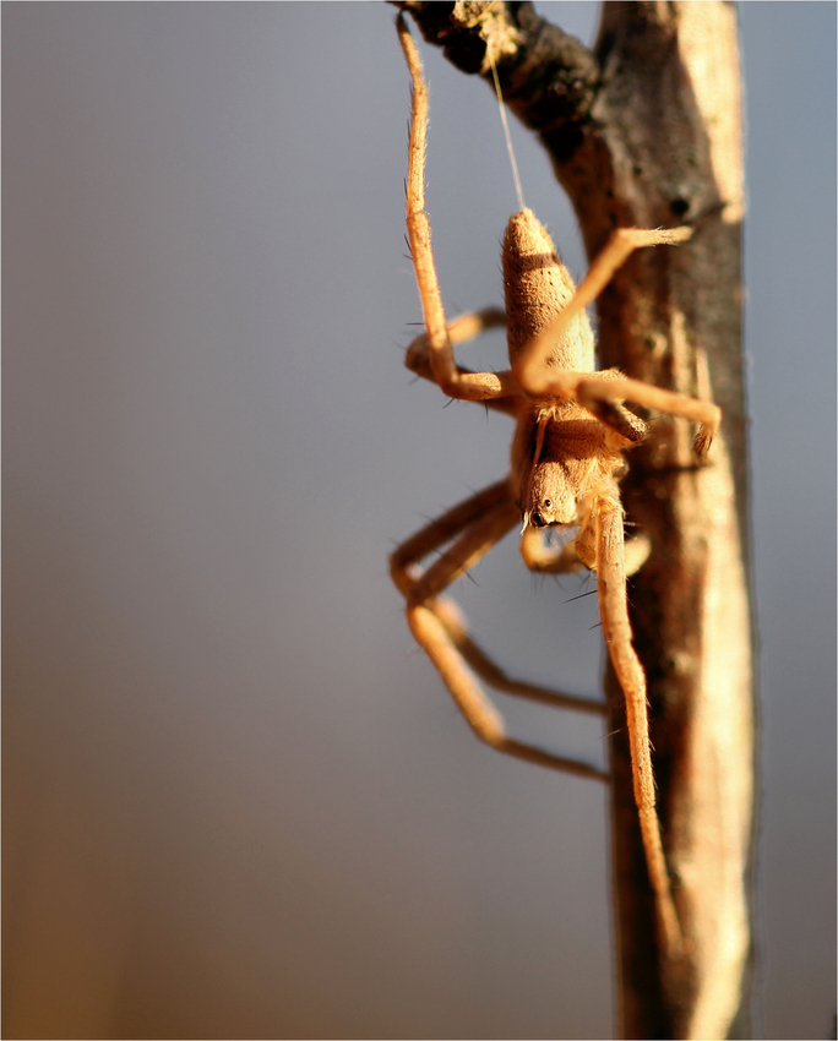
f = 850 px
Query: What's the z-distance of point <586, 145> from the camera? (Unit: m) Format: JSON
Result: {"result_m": 0.031}
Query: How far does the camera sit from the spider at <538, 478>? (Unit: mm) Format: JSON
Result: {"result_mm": 30}
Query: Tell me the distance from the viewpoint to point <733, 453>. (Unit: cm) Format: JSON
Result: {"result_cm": 3.3}
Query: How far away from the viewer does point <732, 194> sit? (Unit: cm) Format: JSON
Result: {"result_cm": 3.2}
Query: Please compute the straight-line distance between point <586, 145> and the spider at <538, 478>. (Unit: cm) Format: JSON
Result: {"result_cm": 1.2}
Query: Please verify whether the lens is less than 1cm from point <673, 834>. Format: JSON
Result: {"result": false}
